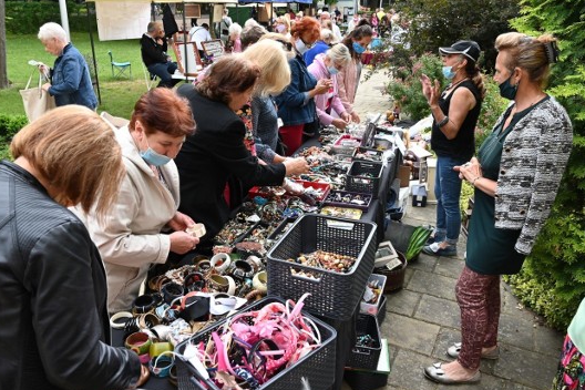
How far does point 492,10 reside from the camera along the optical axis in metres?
8.48

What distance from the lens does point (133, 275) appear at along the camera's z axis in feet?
7.41

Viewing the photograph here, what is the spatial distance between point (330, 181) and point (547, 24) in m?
1.75

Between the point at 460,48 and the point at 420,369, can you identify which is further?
the point at 460,48

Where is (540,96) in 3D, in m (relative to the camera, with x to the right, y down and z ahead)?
(1.25, -0.49, 2.49)

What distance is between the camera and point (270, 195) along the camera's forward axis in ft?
11.2

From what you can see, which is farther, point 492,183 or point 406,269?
point 406,269

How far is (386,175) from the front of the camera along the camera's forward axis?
3796 millimetres

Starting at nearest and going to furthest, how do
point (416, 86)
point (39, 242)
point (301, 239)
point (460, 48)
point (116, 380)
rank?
point (39, 242) → point (116, 380) → point (301, 239) → point (460, 48) → point (416, 86)

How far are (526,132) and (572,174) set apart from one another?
924 millimetres

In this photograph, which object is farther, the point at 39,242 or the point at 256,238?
the point at 256,238

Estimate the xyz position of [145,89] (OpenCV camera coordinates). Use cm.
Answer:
(-367, -264, 1187)

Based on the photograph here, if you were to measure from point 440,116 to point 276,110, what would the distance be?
139cm

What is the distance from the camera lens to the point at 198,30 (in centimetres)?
1149

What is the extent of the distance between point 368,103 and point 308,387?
1016 centimetres

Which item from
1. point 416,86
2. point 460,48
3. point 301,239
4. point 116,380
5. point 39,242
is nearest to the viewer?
point 39,242

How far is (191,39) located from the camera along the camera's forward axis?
11463 mm

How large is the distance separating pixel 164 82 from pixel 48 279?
8955 millimetres

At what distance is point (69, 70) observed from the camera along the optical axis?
18.5ft

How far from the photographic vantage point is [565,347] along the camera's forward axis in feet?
6.36

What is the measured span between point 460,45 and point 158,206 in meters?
2.77

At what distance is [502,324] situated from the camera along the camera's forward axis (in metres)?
3.70

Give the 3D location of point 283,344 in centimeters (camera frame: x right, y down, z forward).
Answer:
(-3, 51, 163)
